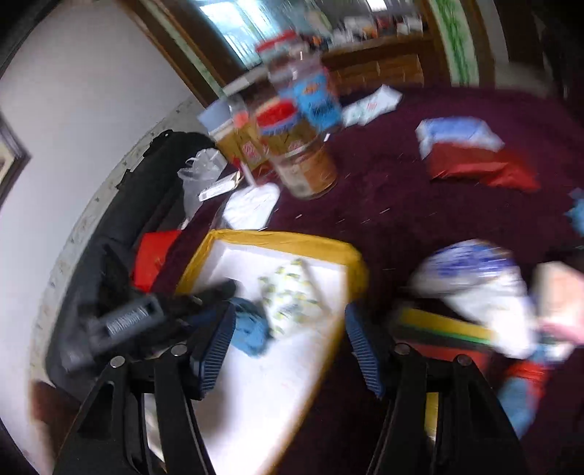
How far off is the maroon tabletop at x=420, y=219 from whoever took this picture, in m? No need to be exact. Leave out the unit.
0.22
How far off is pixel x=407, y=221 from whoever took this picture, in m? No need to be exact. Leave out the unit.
0.23
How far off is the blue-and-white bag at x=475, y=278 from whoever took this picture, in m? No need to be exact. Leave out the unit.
0.14
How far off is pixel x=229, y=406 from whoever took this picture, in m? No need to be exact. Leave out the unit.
0.19
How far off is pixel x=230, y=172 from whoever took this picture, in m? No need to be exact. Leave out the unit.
0.48
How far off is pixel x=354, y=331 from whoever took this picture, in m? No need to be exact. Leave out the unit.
0.10
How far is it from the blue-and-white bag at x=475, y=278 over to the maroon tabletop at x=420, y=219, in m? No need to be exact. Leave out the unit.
0.10
